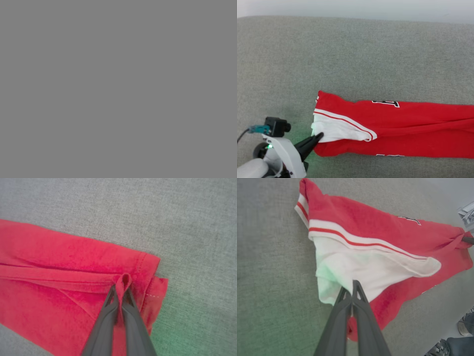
The depth of the spot at (401, 283) is 19 cm.
The straight-line distance between the spot at (298, 290) and the spot at (363, 263) is 8 cm.
The camera is separated from the spot at (298, 290) by 13 cm.
